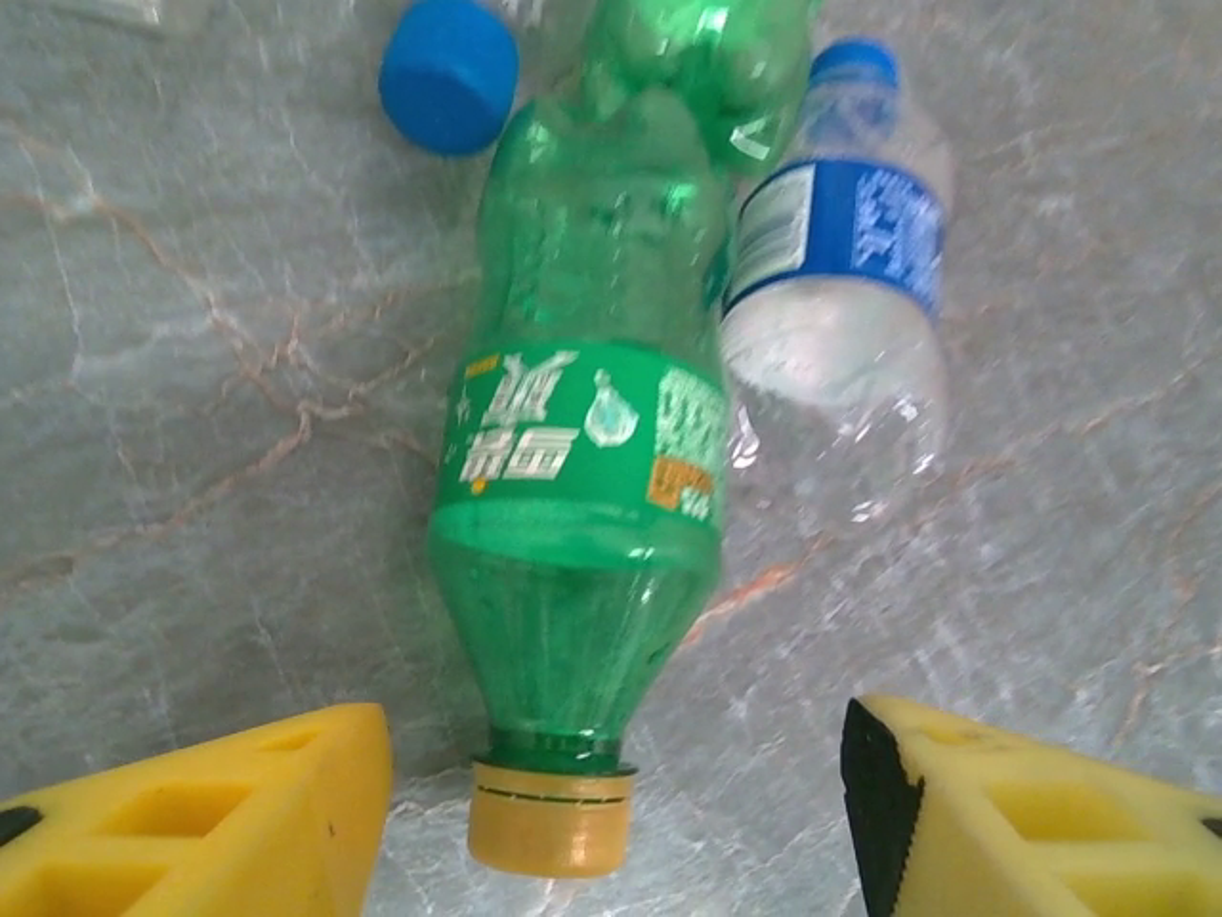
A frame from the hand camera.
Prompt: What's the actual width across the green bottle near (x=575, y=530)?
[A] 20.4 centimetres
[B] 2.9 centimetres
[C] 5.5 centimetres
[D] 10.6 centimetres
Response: C

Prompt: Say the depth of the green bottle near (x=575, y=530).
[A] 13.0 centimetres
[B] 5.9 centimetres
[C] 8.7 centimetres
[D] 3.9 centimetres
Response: A

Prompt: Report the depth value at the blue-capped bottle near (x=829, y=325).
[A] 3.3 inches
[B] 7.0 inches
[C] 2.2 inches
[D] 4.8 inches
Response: B

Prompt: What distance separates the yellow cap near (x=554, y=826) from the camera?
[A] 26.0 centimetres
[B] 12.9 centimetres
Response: B

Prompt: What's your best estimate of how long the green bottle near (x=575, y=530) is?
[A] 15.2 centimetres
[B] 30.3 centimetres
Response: A

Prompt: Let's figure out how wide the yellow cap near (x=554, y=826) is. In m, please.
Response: 0.017 metres

